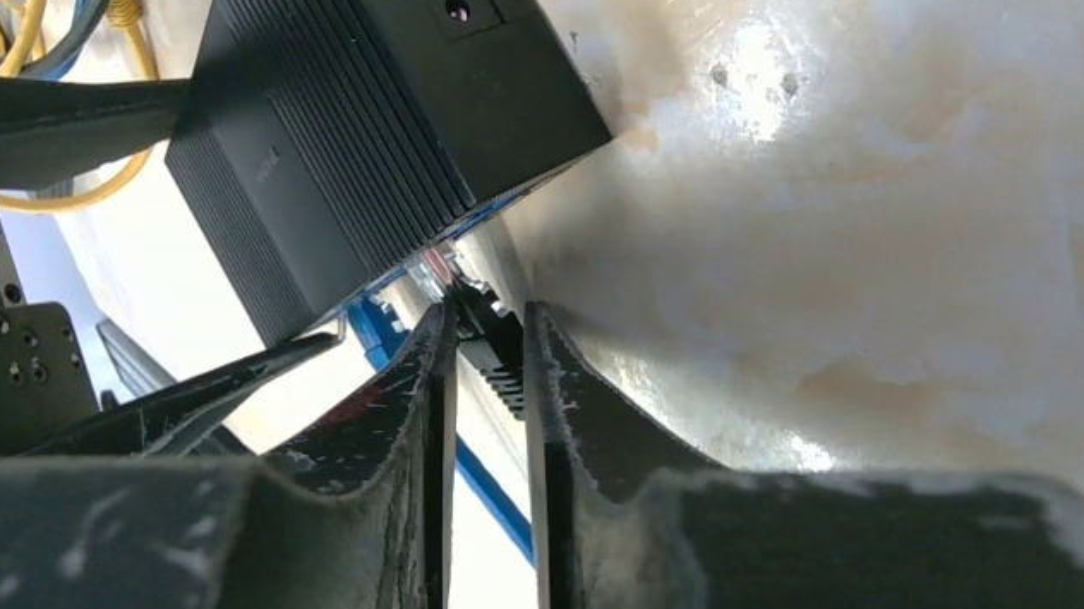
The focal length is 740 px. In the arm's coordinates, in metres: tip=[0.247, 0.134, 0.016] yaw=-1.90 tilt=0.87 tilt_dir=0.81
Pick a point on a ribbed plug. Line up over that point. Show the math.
Ribbed plug: at (496, 367)
Where the gripper would land: (495, 316)
Error right in the picture ~ 0.005 m
Error up in the picture ~ -0.008 m
Picture right, in the arm's axes = (cos(yaw), sin(yaw)) = (cos(-1.90), sin(-1.90)) = (-0.323, -0.946)
Picture up, in the arm's axes = (-sin(yaw), cos(yaw)) = (0.946, -0.323)
Move = error right * picture right + error up * picture up = 0.005 * (-0.323, -0.946) + (-0.008) * (0.946, -0.323) = (-0.009, -0.002) m
New position = tip + move = (0.247, 0.134) + (-0.009, -0.002) = (0.238, 0.132) m
Distance to move = sqrt((-0.009)**2 + (-0.002)**2) = 0.009 m
Lined up already (within 0.02 m)? 0.009 < 0.02, so yes
